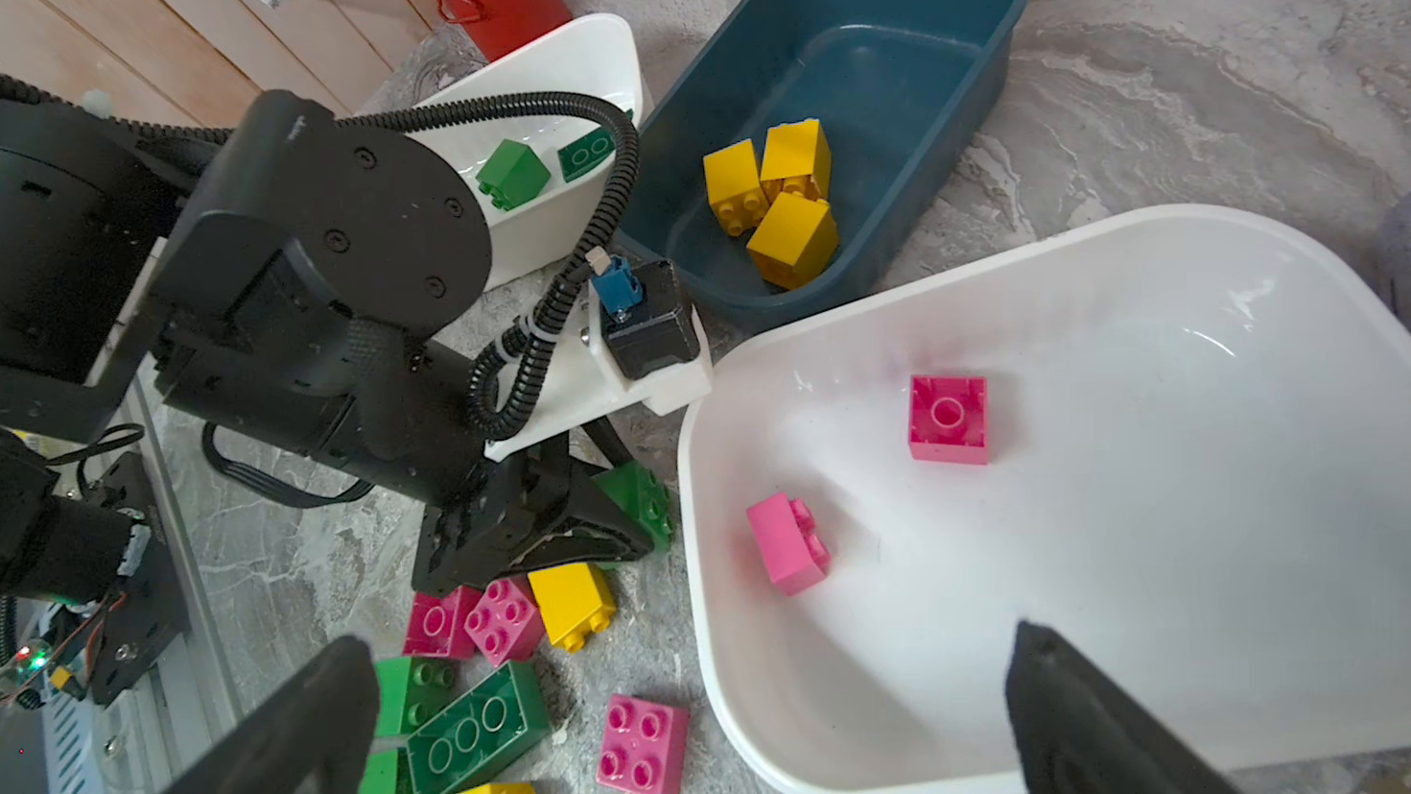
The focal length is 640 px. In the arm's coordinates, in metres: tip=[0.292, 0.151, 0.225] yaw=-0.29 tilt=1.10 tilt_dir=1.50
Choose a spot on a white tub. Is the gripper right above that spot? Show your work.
White tub: at (1202, 516)
Going straight down, the gripper lands at: (881, 728)
Gap right in the picture ≈ 0.133 m
Gap up in the picture ≈ 0.063 m
Picture right, in the arm's axes = (cos(yaw), sin(yaw)) = (cos(-0.29), sin(-0.29)) = (0.958, -0.286)
Picture up, in the arm's axes = (-sin(yaw), cos(yaw)) = (0.286, 0.958)
Move = gap right × picture right + gap up × picture up = 0.133 × (0.958, -0.286) + 0.063 × (0.286, 0.958) = (0.145, 0.022) m
Goal = tip + move = (0.292, 0.151) + (0.145, 0.022) = (0.437, 0.173) m
Length of the move = √(0.145² + 0.022²) = 0.147 m
Lined up (within 0.02 m)? 0.147 ≥ 0.02, so no
